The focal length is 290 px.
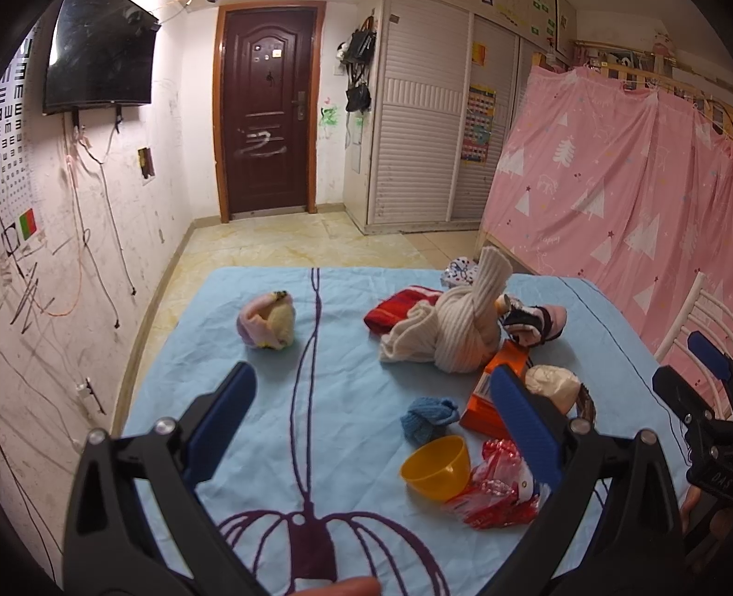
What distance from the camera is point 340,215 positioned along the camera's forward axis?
2555mm

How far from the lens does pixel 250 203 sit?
7.751 ft

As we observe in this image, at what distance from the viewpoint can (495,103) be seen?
6.110 ft

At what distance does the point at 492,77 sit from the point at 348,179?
160.3 cm

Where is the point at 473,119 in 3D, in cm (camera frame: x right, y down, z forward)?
(88.1, -147.1, 190.6)

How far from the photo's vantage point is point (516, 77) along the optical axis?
1.73m

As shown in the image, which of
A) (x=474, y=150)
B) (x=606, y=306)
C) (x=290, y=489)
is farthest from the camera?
(x=474, y=150)

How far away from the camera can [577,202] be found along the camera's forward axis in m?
1.16

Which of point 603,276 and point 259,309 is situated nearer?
point 259,309

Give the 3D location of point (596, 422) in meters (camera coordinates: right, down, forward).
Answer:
(0.203, 0.113, 0.173)

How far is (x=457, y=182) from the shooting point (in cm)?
222.8

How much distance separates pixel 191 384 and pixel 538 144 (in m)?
1.89

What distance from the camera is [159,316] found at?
1290 mm

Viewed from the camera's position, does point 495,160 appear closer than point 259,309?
No

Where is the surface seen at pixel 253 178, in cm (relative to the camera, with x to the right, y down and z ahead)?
(-101.0, -105.3, 223.7)

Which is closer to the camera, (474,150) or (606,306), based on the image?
(606,306)

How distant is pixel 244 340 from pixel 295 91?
248.9 centimetres

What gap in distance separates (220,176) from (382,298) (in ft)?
7.92

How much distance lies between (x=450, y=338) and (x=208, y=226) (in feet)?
8.66

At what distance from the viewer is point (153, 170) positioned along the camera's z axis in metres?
1.28

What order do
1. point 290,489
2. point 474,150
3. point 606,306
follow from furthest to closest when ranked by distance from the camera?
1. point 474,150
2. point 606,306
3. point 290,489

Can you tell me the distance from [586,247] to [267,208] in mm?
2509

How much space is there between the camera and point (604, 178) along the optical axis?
982mm
